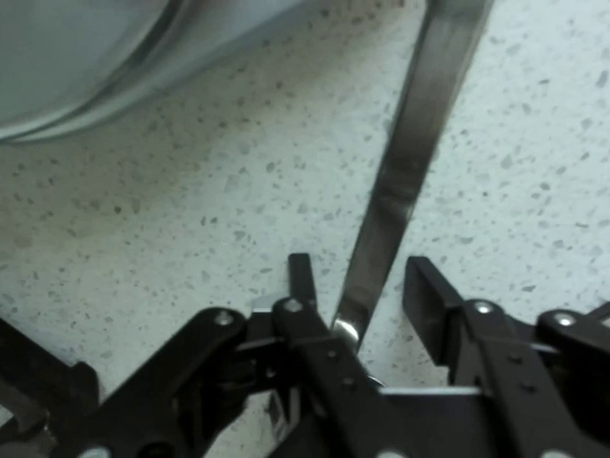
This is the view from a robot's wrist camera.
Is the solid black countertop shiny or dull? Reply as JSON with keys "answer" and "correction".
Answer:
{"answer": null, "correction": "The countertop is not solid black; it is off-white with grey speckles."}
distance camera pixel (241, 152)
Measure in meters.
Answer:
0.150 metres
Now determine: pixel (455, 329) or the spot at (399, 184), which is farther from the camera?
Answer:
the spot at (399, 184)
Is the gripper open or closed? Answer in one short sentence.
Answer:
The gripper is open.
Say how far pixel (433, 338) is from the spot at (399, 184). Measure in meters.
Answer:
0.050 metres
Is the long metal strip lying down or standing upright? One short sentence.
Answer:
The long metal strip is lying down.
